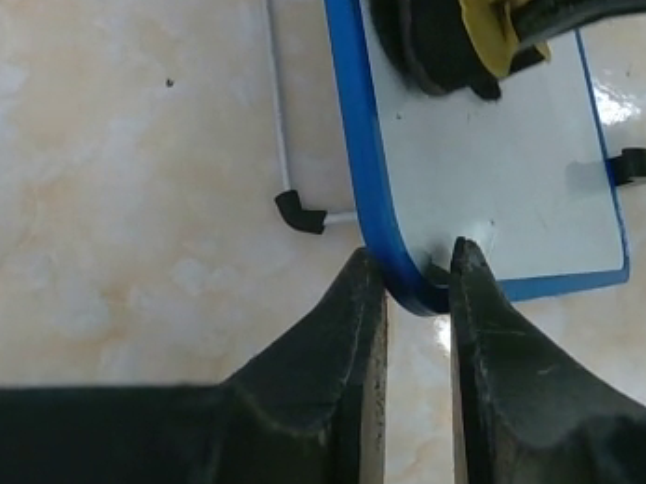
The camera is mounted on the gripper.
[request] In three-dimensional space, how far apart are the surface at column 376, row 308 and the surface at column 488, row 408? Answer in a sentence.
[reply] The real-world distance between the surface at column 376, row 308 and the surface at column 488, row 408 is approximately 0.039 metres.
[request] Could you estimate how far the surface at column 108, row 229 is from the camera? Answer in a sentence.
[reply] Seen from the camera, the surface at column 108, row 229 lies at a depth of 0.345 metres.
[request] From the camera, how far is the surface at column 157, row 157? Answer in a sentence.
[reply] The surface at column 157, row 157 is at a depth of 0.346 metres.
